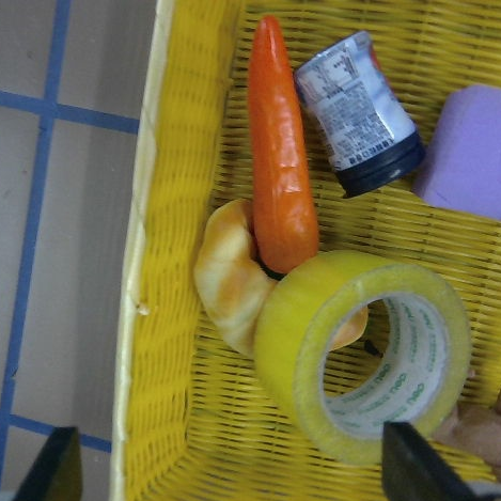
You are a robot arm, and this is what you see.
Horizontally, the tape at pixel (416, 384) is offset from the gripper to the right.
Aligning the TCP with the carrot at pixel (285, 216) requires a shift to the right.
Measured along the approach axis, the fingertips are short of the carrot by 12.6 cm.
Looking down the gripper's axis, the fingertips are behind the tape by 12.1 cm.
Seen from the hand camera, aiming at the carrot calls for a shift up.
